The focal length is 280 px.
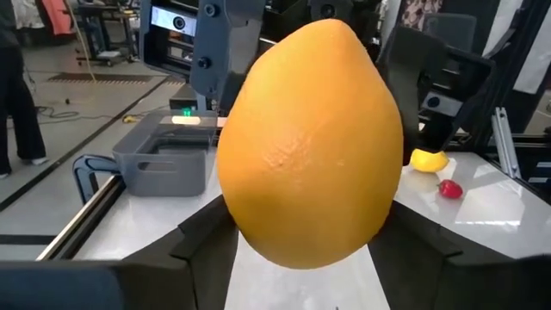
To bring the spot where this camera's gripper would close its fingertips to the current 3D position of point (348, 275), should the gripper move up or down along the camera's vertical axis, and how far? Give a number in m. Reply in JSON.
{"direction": "down", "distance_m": 0.120}

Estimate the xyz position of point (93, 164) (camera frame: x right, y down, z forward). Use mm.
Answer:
(-307, 13, 462)

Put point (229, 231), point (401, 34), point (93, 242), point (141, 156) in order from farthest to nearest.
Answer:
point (141, 156), point (93, 242), point (401, 34), point (229, 231)

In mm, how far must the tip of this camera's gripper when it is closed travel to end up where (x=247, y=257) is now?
263

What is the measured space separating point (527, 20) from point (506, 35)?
0.034 m

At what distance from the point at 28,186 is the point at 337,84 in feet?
8.113

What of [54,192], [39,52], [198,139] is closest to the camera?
[198,139]

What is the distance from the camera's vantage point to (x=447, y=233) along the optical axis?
0.070 m

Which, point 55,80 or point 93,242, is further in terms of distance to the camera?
point 55,80

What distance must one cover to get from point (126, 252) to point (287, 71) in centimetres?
36.0

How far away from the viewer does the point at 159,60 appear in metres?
0.153

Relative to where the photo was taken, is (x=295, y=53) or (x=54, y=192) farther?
(x=54, y=192)

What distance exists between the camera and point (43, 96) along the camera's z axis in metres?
3.378

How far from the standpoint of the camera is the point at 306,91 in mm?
68

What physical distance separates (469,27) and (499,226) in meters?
2.646

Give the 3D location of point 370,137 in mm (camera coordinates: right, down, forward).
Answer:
(23, -5, 68)

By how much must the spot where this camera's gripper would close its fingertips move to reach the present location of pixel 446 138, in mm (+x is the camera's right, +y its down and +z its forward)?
(83, -30, 43)

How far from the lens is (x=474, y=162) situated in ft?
1.919

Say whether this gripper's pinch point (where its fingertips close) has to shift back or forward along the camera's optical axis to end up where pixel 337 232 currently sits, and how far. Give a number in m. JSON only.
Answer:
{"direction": "back", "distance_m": 0.036}

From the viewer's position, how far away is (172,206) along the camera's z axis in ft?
1.389

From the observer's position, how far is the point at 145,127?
505 millimetres

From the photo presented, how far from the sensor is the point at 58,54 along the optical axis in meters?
4.816

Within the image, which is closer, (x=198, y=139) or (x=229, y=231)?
(x=229, y=231)

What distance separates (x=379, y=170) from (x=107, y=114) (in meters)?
3.527

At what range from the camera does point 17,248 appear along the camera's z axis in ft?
4.643

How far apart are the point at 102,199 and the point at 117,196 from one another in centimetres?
2.6

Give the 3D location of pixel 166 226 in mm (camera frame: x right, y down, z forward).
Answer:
(-154, 96, 388)
